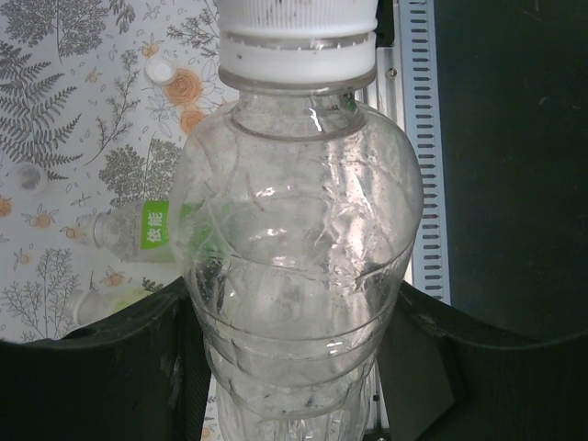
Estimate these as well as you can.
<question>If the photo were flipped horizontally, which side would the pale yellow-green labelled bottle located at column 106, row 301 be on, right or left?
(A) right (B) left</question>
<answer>(A)</answer>
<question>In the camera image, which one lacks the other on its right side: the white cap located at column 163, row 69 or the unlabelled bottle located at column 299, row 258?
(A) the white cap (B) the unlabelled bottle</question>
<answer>(B)</answer>
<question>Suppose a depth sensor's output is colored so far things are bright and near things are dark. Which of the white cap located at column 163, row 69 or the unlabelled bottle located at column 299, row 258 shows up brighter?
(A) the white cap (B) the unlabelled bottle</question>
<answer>(A)</answer>
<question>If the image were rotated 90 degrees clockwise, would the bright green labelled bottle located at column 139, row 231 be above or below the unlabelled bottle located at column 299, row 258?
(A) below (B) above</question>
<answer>(B)</answer>
